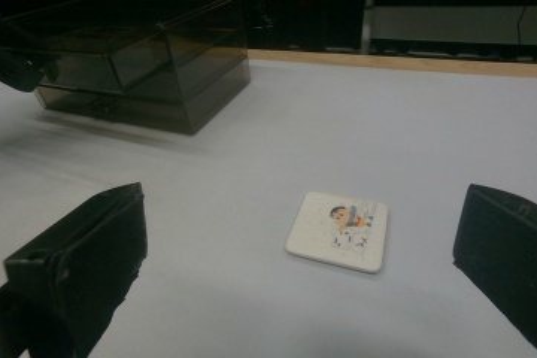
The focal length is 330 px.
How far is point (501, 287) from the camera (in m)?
0.08
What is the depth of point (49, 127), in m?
0.37
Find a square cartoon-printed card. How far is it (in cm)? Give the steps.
Position in the image: (337, 231)
Edges: (295, 222), (383, 239)
Apparent size = sqrt((383 - 295)^2 + (239 - 222)^2) = 90 px
Actual size ≈ 5.7 cm
Distance from the camera = focal length * actual size / apparent size = 330 * 5.7 / 90 = 20.9 cm
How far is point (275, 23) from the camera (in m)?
1.93
